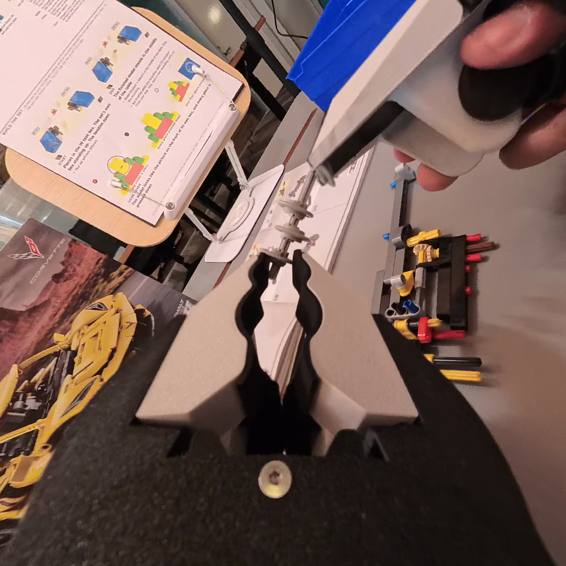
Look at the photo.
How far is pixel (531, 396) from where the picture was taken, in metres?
Estimated at 0.131m.
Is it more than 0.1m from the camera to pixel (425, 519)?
no
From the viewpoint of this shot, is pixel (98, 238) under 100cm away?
no
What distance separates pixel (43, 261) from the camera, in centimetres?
I'd estimate 35.0cm.
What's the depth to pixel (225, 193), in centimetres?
Close to 294.1cm.
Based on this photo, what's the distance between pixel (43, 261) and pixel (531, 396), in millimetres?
488mm or so.
